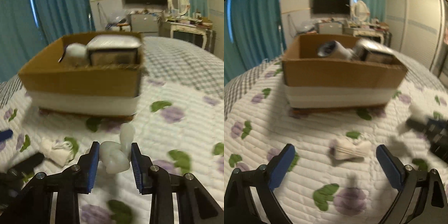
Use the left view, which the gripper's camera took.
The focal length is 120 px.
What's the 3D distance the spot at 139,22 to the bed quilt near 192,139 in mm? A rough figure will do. Approx. 1746mm.
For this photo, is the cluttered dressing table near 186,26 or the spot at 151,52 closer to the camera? The spot at 151,52.
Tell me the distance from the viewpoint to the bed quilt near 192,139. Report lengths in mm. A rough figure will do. Approx. 156mm.
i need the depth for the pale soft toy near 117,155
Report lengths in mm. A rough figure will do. Approx. 105mm.
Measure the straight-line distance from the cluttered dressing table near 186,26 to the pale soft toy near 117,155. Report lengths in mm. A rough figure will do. Approx. 2071mm.
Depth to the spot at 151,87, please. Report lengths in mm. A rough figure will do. Approx. 263mm.
